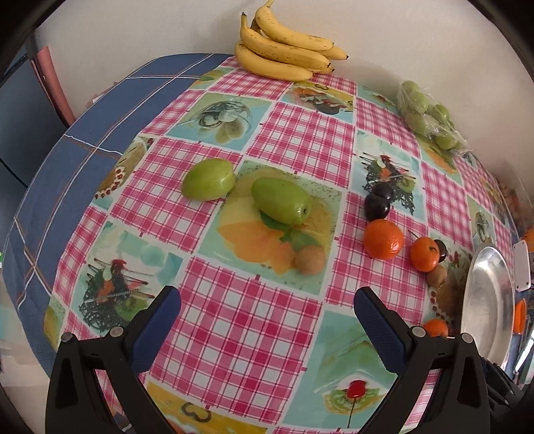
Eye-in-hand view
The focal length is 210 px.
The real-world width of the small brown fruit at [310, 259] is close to 2.6 cm.
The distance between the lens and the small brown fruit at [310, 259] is 16.2 cm.
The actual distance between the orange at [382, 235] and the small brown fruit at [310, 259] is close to 7.0 cm.
